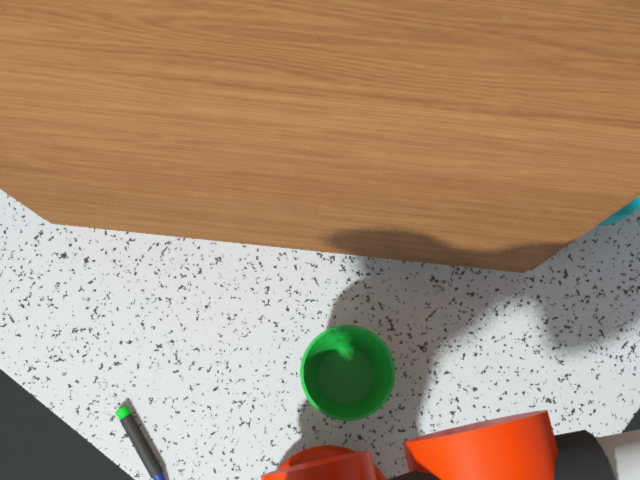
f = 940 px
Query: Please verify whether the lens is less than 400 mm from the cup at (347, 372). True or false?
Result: false
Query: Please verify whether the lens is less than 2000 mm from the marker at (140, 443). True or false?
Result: true
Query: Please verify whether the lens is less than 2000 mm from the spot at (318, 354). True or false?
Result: true
